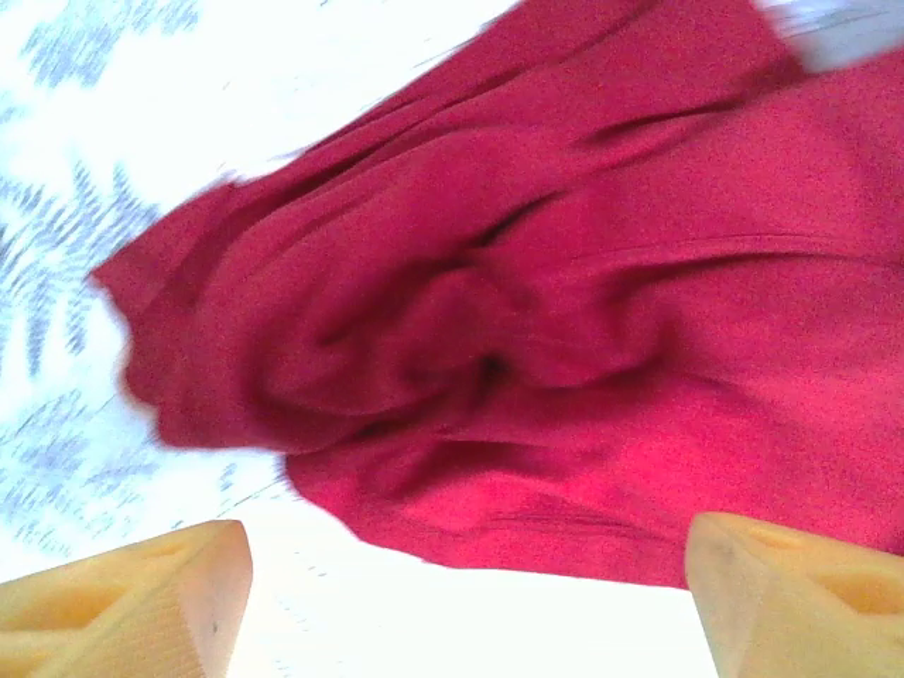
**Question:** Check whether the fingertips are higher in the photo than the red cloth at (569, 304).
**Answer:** no

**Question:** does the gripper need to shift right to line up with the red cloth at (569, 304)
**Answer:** yes

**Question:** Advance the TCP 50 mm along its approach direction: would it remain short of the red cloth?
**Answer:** yes

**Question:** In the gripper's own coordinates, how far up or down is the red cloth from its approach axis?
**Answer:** 4 mm up

